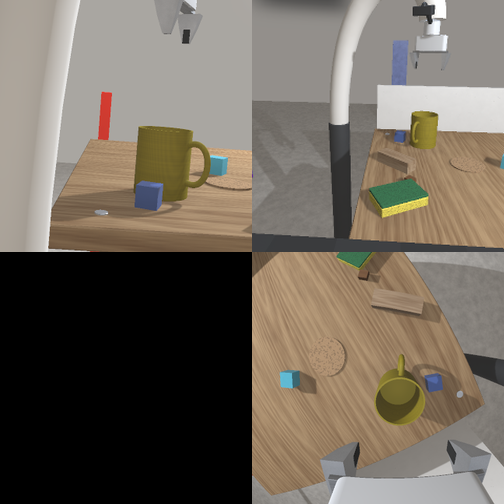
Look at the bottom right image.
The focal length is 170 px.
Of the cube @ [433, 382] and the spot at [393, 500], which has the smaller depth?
Going with the spot at [393, 500].
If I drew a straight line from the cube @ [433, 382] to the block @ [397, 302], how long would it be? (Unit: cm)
Best guess: 19.1 cm.
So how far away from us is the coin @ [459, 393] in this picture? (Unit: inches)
15.5 in.
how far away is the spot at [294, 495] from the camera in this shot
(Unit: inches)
Depth: 61.8 in.
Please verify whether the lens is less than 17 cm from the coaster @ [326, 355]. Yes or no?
no
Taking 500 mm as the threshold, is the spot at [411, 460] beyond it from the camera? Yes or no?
yes
